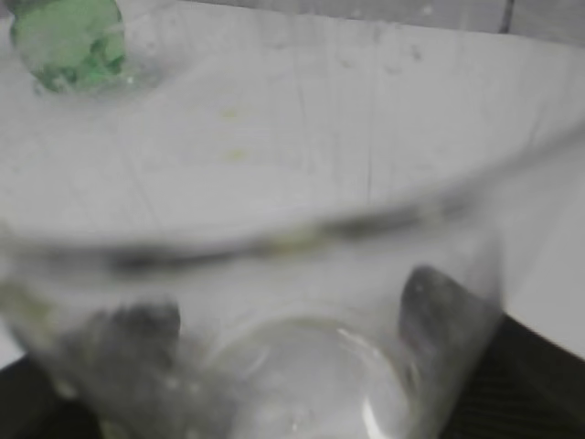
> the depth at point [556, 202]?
Estimated at 15 cm.
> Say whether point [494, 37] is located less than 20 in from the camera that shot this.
yes
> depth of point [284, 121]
The depth is 21 cm.
